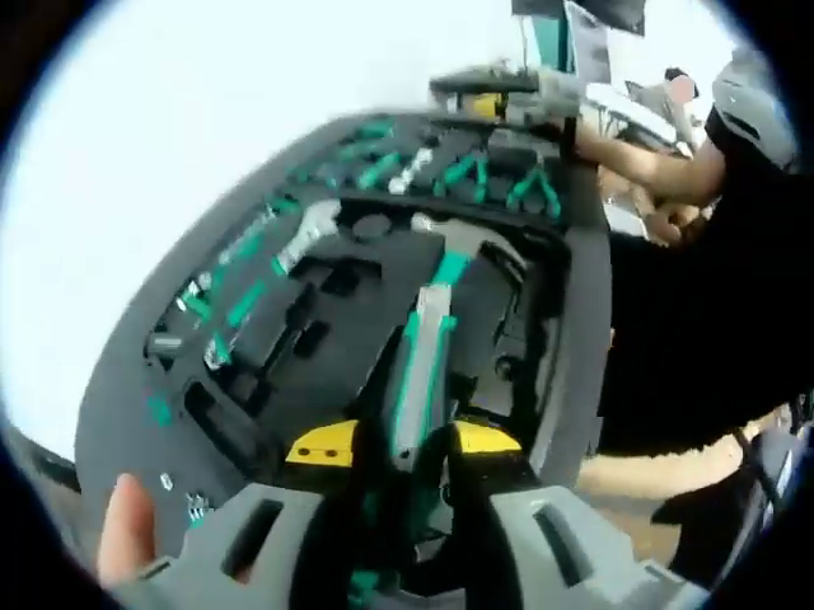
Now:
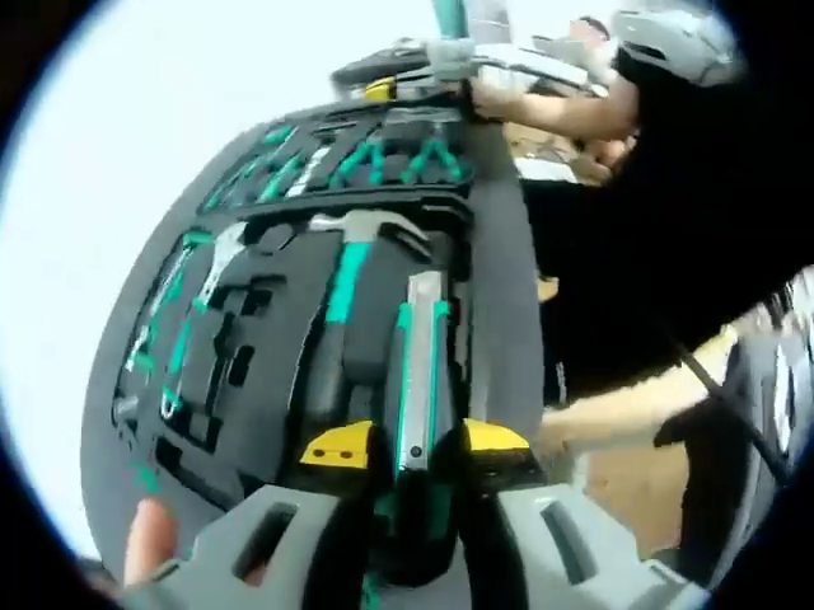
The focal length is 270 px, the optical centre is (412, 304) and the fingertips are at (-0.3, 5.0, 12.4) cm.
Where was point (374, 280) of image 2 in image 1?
[471, 294]
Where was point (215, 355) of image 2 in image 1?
[285, 322]
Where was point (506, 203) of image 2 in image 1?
[598, 251]
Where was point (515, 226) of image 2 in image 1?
[602, 275]
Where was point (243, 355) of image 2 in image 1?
[315, 330]
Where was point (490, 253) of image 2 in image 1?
[579, 297]
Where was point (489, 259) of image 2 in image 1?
[577, 303]
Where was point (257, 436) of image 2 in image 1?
[312, 413]
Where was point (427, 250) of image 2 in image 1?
[521, 278]
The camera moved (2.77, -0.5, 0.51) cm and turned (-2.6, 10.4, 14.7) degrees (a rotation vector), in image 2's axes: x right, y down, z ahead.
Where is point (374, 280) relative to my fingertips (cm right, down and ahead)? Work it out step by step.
Match in image 1: (471, 294)
Lens distortion: small
With the camera's turn undone = (471, 294) rotated by (2.6, -10.4, -14.7) degrees = (416, 274)
Parallax in x = 416 − 374 = 42 px
Pixels from centre = 416 − 412 = 4 px
Depth = (focal length × move right − pixels from centre × move ahead) / parallax = (270 × 2.77 − 4 × 0.51) / 42 = (747.9 − 2.04) / 42 = 745.86 / 42 = 17.8 cm
Right of the camera = (x − centre x) × depth / focal length = (374 − 412) × 17.8 / 270 = -2.5 cm
Down from the camera = (y − centre y) × depth / focal length = (280 − 304) × 17.8 / 270 = -1.6 cm
Offset = (right, down, depth) − fingertips = (-2.5, -1.6, 17.8) − (-0.3, 5.0, 12.4) = (-2.2, -6.6, 5.4) cm
Between the fingers? no
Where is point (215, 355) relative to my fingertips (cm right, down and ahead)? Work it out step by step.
Match in image 1: (285, 322)
Lens distortion: too large to triangulate
Depth by eye ≈ 16.2 cm
Right of the camera ≈ -14.9 cm
Down from the camera ≈ 3.8 cm
Offset = (right, down, depth) − fingertips = (-14.9, 3.8, 16.2) − (-0.3, 5.0, 12.4) = (-14.6, -1.2, 3.8) cm
Between the fingers? no
